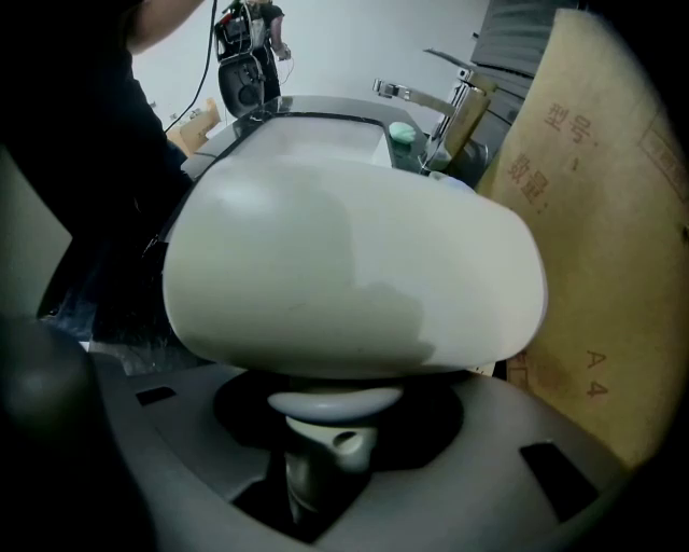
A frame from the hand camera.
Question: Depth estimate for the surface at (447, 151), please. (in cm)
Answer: 19.0 centimeters

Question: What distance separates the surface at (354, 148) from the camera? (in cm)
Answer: 35.4 centimeters

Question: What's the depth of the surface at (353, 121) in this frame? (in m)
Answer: 0.319 meters

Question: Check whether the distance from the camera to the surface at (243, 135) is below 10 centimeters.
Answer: no

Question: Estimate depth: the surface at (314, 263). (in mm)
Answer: 44 millimeters

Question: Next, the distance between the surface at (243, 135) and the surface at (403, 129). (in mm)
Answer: 323 millimeters

